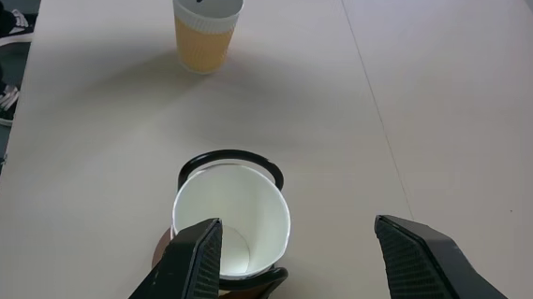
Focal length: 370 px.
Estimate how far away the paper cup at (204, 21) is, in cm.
35.8
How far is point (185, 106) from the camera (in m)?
0.39
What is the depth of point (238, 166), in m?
0.25
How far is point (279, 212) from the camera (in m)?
0.24
